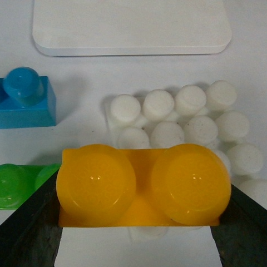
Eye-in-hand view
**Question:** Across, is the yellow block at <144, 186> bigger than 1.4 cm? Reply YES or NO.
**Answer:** YES

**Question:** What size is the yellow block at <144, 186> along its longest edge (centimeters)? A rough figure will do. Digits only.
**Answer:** 6

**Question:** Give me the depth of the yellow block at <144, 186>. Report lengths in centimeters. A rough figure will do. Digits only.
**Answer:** 8

